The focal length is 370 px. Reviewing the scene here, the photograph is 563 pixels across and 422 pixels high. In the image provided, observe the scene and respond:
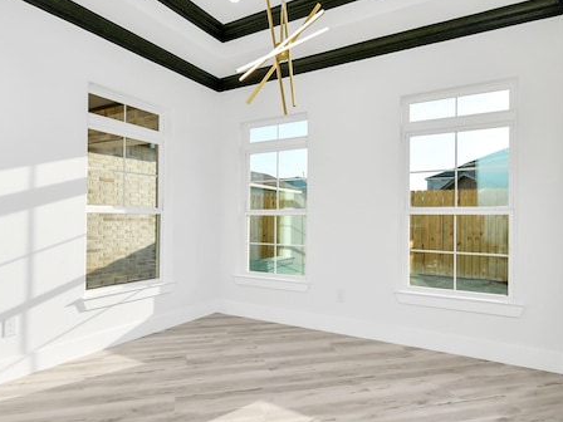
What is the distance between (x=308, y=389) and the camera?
2582 mm

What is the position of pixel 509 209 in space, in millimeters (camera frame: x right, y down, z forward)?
(1904, -16, 3107)

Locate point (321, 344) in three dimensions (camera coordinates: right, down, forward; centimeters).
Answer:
(37, 125, 349)

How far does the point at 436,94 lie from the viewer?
11.3 feet

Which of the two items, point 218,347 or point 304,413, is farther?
point 218,347

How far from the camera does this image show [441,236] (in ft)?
11.3

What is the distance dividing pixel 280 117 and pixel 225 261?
1.87m

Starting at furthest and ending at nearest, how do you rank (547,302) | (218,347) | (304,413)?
(218,347)
(547,302)
(304,413)

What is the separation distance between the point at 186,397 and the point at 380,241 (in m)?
2.16

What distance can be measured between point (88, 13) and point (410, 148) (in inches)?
121

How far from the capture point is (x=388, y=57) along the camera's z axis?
3.60 meters

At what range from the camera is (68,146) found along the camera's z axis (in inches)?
121

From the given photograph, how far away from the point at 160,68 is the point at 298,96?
1.48 meters

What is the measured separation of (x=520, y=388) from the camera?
2.58 metres

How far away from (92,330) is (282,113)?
2.86 m

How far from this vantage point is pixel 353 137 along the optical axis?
12.4 feet

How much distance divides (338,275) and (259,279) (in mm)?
1001

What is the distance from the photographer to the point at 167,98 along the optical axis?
401 centimetres

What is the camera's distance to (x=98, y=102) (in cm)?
341

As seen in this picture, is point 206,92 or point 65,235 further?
point 206,92

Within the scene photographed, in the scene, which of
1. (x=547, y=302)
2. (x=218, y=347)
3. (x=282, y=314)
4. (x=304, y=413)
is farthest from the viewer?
(x=282, y=314)

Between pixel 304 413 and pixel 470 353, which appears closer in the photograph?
pixel 304 413

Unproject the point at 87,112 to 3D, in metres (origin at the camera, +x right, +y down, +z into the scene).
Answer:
(-1.66, -0.85, 3.23)
